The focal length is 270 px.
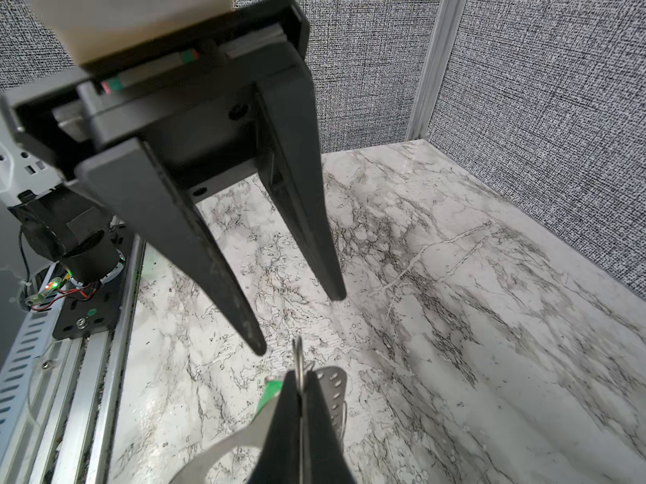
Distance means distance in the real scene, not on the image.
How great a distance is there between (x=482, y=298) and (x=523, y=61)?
17.94 inches

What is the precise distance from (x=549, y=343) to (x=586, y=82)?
0.409 m

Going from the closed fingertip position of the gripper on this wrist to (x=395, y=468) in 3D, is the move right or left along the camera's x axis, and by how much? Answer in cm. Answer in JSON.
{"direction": "right", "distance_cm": 7.5}

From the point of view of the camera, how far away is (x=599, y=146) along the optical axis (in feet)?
1.568

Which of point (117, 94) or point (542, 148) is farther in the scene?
point (542, 148)

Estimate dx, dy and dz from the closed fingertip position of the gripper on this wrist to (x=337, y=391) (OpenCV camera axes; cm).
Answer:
(2.3, 10.9, 21.5)

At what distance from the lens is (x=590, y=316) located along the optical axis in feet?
1.338

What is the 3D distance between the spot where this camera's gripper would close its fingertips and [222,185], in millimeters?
91

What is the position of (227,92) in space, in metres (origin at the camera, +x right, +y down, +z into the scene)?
(-0.031, -0.045, 0.084)

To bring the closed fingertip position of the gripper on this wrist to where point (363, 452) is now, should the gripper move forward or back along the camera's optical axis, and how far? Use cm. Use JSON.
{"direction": "forward", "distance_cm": 18.2}

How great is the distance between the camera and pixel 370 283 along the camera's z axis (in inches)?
16.58

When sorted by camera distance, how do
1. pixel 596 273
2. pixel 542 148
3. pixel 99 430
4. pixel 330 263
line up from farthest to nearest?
pixel 542 148 → pixel 596 273 → pixel 99 430 → pixel 330 263

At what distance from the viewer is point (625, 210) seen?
46.6cm

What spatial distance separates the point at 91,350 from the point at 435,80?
0.889 m

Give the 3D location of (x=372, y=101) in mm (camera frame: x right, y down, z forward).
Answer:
(132, -359, 735)

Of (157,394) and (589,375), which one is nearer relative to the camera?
(157,394)

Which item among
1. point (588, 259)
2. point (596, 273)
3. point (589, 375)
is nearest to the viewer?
point (589, 375)

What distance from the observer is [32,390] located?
0.284 m

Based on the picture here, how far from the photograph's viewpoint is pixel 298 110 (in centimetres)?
9.2

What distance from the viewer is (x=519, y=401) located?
323 mm

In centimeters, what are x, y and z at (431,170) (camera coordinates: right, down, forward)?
(25.5, -16.3, 66.5)

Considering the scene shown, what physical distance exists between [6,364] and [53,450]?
0.428 feet

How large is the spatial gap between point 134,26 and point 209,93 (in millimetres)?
25

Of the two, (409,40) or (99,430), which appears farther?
(409,40)

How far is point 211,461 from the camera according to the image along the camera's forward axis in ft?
0.855

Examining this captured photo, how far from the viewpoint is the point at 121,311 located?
0.357 meters

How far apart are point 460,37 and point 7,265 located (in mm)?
990
